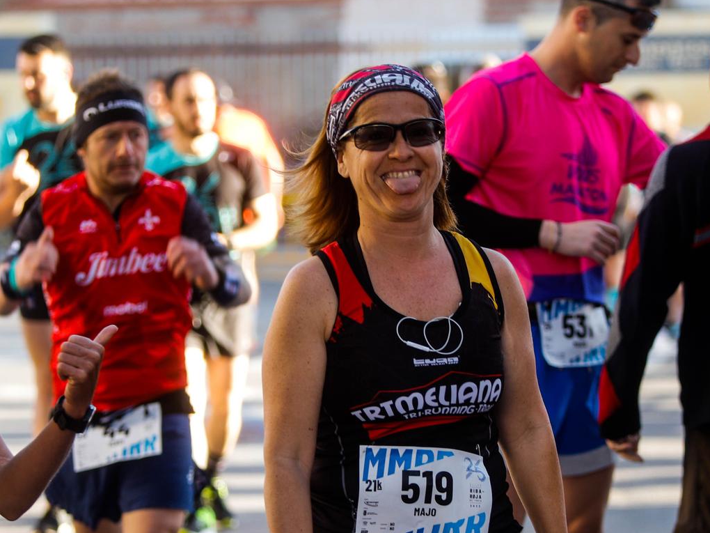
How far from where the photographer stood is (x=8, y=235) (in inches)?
585

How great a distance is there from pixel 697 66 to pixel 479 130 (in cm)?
2220

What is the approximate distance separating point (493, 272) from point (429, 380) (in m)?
0.35

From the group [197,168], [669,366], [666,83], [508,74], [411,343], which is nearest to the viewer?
[411,343]

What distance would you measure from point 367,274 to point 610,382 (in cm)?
149

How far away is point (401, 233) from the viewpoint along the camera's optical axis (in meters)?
3.61

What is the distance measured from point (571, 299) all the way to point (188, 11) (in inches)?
1057

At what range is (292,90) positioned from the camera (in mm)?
27636

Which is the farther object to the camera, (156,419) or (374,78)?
(156,419)

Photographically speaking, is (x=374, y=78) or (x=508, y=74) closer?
(x=374, y=78)

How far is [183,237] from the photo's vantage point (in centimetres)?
564

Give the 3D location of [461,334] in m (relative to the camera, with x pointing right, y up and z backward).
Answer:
(0.22, -0.14, -3.49)

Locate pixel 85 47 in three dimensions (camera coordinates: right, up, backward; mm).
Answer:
(-4493, 3650, -28121)

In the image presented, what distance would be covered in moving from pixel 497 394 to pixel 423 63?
23.2 meters

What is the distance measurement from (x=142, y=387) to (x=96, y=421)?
188mm

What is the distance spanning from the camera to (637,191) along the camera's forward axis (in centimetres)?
1394

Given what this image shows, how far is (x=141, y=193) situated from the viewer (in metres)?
5.66

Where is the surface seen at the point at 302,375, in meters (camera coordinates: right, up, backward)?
(-0.11, -0.22, -3.42)

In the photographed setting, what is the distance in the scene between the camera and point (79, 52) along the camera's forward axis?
28.2 metres

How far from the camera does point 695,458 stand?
476 centimetres

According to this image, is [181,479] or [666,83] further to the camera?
[666,83]

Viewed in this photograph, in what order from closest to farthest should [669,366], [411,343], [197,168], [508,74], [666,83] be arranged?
1. [411,343]
2. [508,74]
3. [197,168]
4. [669,366]
5. [666,83]

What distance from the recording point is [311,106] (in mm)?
27868
